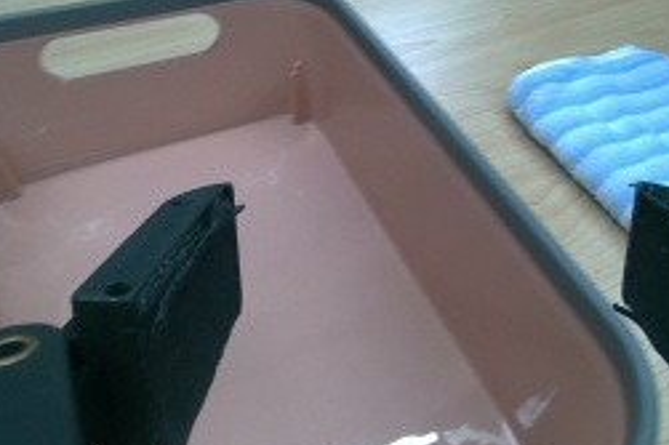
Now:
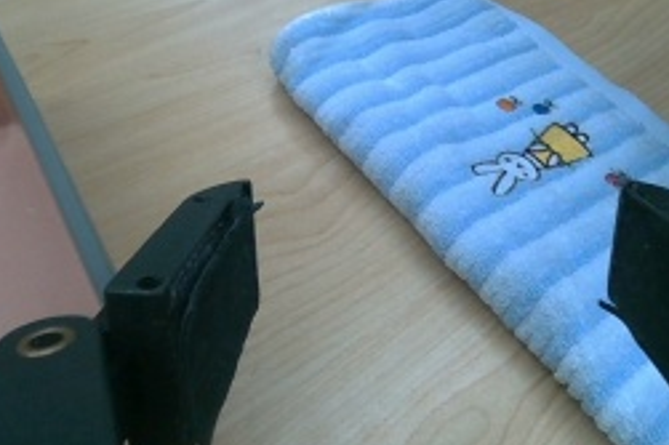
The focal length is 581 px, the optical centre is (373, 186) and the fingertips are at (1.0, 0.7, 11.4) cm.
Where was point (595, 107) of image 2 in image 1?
out of view
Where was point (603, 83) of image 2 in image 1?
out of view
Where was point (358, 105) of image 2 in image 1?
[592, 141]
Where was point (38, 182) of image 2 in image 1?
[336, 170]
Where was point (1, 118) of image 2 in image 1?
[304, 117]
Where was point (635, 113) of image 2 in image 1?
out of view
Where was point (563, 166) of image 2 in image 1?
out of view
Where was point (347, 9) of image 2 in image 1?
[573, 63]
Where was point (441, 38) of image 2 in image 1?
[648, 95]
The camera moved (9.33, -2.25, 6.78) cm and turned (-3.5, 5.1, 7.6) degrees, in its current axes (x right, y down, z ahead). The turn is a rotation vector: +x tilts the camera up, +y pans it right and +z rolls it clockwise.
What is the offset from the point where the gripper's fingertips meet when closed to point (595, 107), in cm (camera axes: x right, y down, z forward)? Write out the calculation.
In image 1: out of view, so can't triangulate
Estimated depth ≈ 26.9 cm
Right of the camera = (x − centre x) × depth / focal length = (595 − 373) × 26.9 / 581 = 10.3 cm
Down from the camera = (y − centre y) × depth / focal length = (107 − 186) × 26.9 / 581 = -3.7 cm
Offset = (right, down, depth) − fingertips = (10.3, -3.7, 26.9) − (1.0, 0.7, 11.4) = (9.3, -4.4, 15.5) cm
Between the fingers? no
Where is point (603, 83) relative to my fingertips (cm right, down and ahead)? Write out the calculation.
In image 1: out of view, so can't triangulate
Estimated depth ≈ 28.1 cm
Right of the camera = (x − centre x) × depth / focal length = (603 − 373) × 28.1 / 581 = 11.1 cm
Down from the camera = (y − centre y) × depth / focal length = (83 − 186) × 28.1 / 581 = -5.0 cm
Offset = (right, down, depth) − fingertips = (11.1, -5.0, 28.1) − (1.0, 0.7, 11.4) = (10.1, -5.7, 16.7) cm
Between the fingers? no
